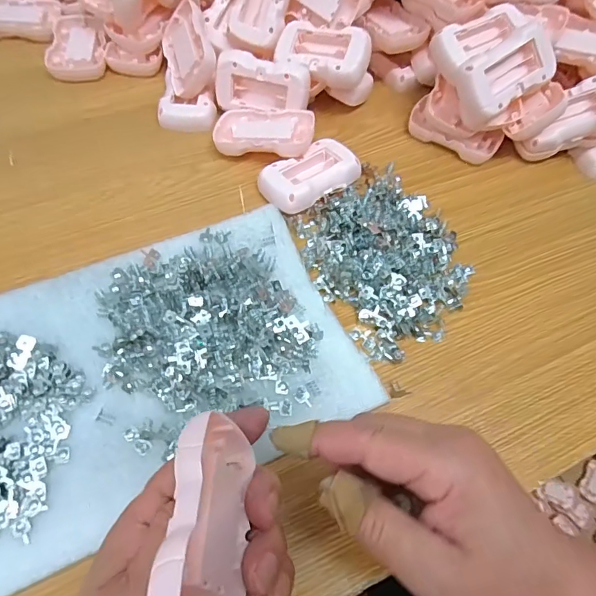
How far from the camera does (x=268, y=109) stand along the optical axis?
42.9 cm

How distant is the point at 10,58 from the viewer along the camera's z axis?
18.34 inches

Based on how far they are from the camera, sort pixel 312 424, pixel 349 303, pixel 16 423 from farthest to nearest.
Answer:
1. pixel 349 303
2. pixel 16 423
3. pixel 312 424

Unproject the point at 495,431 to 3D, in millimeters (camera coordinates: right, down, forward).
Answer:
(137, 93, 313)

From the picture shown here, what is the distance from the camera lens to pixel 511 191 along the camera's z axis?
1.419 ft

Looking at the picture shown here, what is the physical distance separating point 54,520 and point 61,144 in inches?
12.55

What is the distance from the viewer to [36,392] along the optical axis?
0.29 meters

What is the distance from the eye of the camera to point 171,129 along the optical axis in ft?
1.38

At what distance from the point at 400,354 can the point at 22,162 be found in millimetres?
366

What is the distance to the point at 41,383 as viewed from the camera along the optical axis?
0.961 feet

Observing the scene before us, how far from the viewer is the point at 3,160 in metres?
0.40

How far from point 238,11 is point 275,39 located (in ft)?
0.14

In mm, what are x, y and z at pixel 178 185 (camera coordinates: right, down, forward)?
(-106, -99, 398)

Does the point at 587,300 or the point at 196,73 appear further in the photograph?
the point at 196,73

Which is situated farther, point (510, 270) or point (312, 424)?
point (510, 270)

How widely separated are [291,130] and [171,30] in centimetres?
17.8

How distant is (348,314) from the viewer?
0.34m

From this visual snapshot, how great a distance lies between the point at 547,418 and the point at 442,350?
8.7cm

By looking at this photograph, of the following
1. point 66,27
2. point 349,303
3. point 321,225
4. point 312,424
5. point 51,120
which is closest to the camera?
point 312,424

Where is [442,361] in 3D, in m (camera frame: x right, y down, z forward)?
(0.107, 0.047, 0.334)

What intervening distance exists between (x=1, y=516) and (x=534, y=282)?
416 mm

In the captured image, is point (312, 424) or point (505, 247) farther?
point (505, 247)

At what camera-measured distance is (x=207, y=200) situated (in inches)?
15.52
